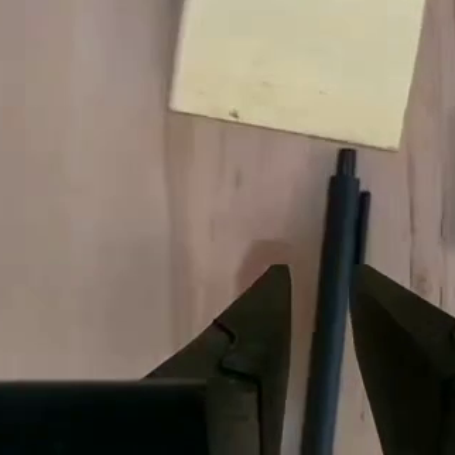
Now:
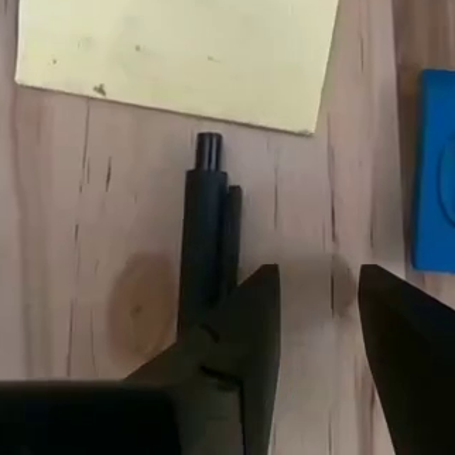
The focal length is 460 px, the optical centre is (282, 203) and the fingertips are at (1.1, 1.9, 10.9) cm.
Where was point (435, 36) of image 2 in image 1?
out of view
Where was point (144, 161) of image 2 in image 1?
[267, 171]
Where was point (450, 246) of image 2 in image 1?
out of view
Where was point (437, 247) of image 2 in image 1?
out of view
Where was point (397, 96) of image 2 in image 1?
out of view
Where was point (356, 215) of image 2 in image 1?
[430, 212]
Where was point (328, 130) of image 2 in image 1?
[408, 148]
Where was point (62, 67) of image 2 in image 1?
[207, 97]
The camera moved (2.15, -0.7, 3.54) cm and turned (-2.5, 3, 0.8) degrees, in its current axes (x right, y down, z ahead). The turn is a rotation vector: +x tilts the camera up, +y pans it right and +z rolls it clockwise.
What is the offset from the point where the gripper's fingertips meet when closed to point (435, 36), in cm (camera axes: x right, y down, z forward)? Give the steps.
In image 1: out of view, so can't triangulate
Depth ≈ 11.7 cm
Right of the camera = (x - centre x) × depth / focal length = (435 - 282) × 11.7 / 460 = 3.9 cm
Down from the camera = (y - centre y) × depth / focal length = (36 - 203) × 11.7 / 460 = -4.2 cm
Offset = (right, down, depth) - fingertips = (3.9, -4.2, 11.7) - (1.1, 1.9, 10.9) = (2.8, -6.1, 0.8) cm
Would the fingertips close on that exact spot? no
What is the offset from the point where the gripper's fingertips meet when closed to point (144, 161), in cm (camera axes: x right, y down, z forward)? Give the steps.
In image 1: (267, 171)
Lens distortion: small
Without the rotation = (267, 171) rotated by (2.5, -3, -0.8) degrees = (242, 151)
Disparity in x = 242 - 144 = 98 px
Pixels from centre = 242 - 282 = -40 px
Depth = (focal length × move right - pixels from centre × move ahead) / disparity = (460 × 2.15 - (-40) × 3.54) / 98 = (989 - (-141.6)) / 98 = 1130.6 / 98 = 11.5 cm
Right of the camera = (x - centre x) × depth / focal length = (144 - 282) × 11.5 / 460 = -3.5 cm
Down from the camera = (y - centre y) × depth / focal length = (161 - 203) × 11.5 / 460 = -1.1 cm
Offset = (right, down, depth) - fingertips = (-3.5, -1.1, 11.5) - (1.1, 1.9, 10.9) = (-4.6, -3.0, 0.6) cm
Would the fingertips close on that exact spot? no
